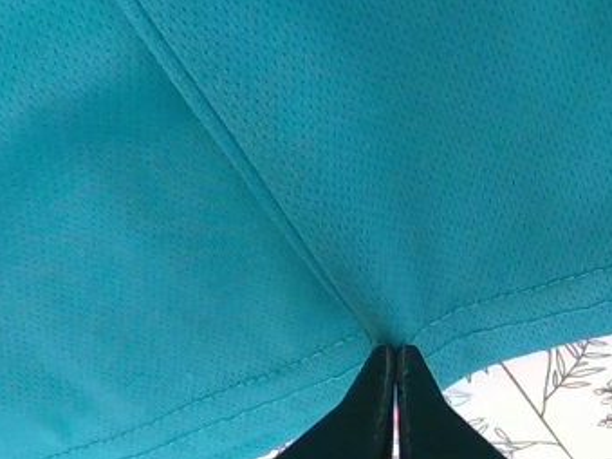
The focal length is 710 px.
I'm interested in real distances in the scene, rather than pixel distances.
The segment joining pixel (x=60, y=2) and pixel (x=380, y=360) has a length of 0.081 m.
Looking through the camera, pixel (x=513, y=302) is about 0.148 m away.
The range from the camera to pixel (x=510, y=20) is 0.119 m.
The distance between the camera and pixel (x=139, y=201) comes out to 0.147 m.
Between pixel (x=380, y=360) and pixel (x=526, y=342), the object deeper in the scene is pixel (x=526, y=342).
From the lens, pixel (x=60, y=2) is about 0.125 m away.
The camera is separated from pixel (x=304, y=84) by 0.128 m.
